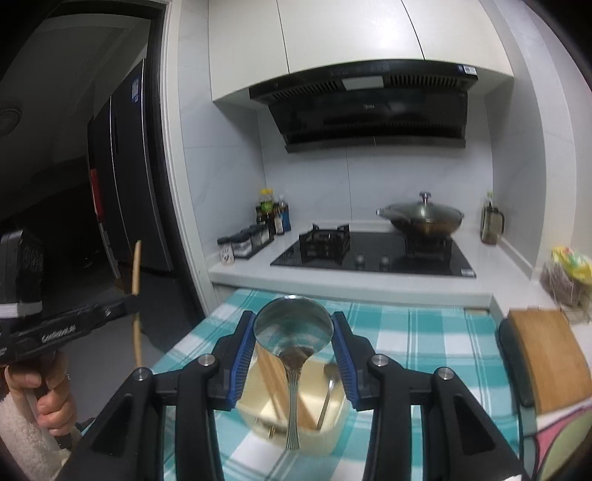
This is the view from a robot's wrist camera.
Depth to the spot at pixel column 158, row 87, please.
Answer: 22.2 inches.
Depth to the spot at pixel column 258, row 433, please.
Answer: 11.6 inches.
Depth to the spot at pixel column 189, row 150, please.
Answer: 29.4 inches.
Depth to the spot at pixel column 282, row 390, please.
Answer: 12.7 inches.
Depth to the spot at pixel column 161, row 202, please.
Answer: 29.7 inches.
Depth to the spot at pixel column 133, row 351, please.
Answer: 58.0 inches.
